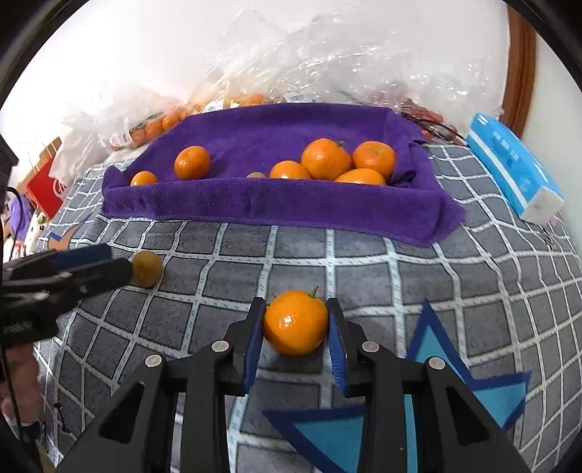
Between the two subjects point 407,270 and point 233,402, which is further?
point 407,270

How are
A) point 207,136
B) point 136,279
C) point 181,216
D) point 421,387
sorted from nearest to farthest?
point 421,387
point 136,279
point 181,216
point 207,136

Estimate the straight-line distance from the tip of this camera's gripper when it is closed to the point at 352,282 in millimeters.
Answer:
38

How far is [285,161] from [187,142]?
0.202 metres

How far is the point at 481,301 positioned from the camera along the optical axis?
0.357ft

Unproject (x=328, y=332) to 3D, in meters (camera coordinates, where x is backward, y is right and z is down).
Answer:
(-0.101, 0.015, 0.040)

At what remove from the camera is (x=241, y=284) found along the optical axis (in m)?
0.141

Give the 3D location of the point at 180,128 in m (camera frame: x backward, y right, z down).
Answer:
(-0.280, -0.180, -0.185)

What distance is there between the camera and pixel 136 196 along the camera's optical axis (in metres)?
0.177

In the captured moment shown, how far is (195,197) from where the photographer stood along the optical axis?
167 mm

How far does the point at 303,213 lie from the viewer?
161 millimetres

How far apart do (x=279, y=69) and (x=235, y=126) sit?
13.9 centimetres

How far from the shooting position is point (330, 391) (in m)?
0.097

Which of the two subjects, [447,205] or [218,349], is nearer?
[218,349]

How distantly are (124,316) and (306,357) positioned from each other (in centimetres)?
13.6

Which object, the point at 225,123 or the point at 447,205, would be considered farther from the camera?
the point at 225,123

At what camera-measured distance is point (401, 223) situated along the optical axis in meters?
0.148

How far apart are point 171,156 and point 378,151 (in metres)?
0.260

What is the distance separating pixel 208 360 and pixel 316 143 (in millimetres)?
176

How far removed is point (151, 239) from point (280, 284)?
0.430ft

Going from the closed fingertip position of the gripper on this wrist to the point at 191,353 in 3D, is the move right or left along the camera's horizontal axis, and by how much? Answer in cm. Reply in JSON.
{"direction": "left", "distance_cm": 6.4}

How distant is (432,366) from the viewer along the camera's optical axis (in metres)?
0.062

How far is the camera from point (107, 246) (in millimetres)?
142

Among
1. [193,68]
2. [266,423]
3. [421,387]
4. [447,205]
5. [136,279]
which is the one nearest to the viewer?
[421,387]

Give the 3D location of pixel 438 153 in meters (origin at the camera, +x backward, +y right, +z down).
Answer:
(-0.231, 0.188, -0.124)

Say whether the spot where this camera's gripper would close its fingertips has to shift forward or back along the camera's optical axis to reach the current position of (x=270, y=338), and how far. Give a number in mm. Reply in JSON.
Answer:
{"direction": "back", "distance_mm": 31}

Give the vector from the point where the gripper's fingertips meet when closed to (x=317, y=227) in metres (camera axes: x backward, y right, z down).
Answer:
(-0.040, 0.015, -0.051)
